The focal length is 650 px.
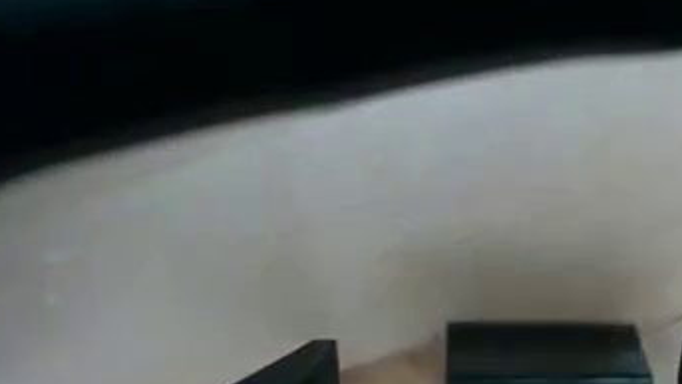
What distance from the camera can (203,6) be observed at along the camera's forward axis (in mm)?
119

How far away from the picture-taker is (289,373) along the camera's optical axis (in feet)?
0.295

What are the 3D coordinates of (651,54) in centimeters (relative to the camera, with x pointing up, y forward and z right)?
(2.4, 10.5, 5.3)

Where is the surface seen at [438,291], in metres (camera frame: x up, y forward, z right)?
(-0.018, 0.113, 0.017)

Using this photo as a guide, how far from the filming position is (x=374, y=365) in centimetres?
11.5

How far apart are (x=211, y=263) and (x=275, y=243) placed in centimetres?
1.2

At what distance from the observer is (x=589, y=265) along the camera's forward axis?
0.354ft

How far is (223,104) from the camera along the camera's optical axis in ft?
0.389

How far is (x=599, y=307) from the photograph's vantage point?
0.108 m

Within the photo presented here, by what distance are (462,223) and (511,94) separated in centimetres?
2.4

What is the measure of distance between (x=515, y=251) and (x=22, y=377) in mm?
93

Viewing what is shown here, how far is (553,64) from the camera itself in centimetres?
10.8

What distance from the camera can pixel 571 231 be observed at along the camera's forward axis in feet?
0.356

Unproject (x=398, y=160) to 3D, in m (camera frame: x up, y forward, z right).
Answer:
(0.005, 0.114, 0.010)

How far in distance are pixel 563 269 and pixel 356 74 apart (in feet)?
0.162

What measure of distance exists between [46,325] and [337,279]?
0.054 meters

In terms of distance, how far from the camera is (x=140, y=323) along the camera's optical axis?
4.84 inches

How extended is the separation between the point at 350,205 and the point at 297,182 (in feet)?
0.034
